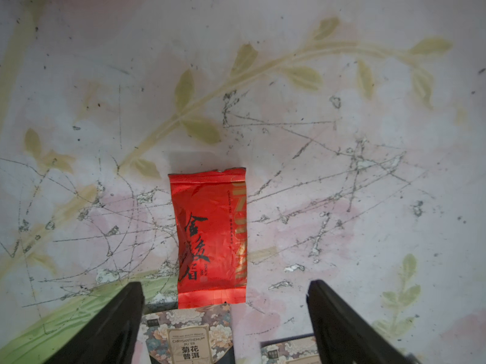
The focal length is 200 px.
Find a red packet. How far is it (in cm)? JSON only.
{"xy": [208, 195], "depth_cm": 14.6}
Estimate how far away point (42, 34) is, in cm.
13.0
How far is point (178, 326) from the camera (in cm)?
18.3
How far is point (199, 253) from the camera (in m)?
0.144
